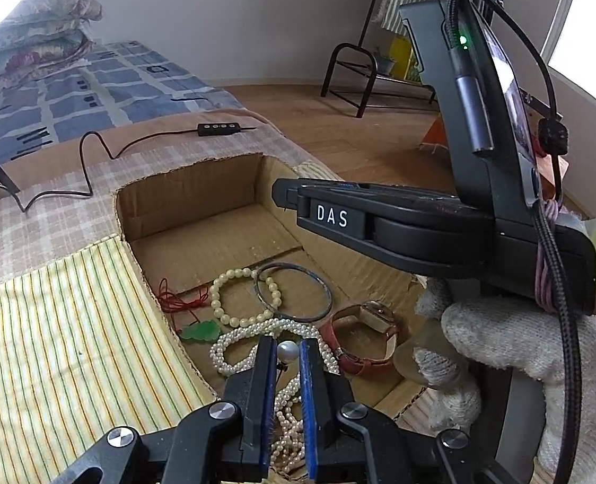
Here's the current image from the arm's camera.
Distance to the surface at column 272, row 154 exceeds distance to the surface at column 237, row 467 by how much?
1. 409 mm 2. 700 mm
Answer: 1
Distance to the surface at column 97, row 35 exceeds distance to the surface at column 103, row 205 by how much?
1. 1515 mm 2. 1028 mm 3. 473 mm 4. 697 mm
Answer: 4
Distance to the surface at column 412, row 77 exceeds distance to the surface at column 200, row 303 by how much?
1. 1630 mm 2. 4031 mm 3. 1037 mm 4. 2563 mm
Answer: 1
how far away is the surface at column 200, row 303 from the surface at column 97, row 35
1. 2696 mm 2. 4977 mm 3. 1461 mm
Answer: 3
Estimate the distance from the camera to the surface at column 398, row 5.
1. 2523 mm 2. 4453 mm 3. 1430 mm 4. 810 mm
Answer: 3
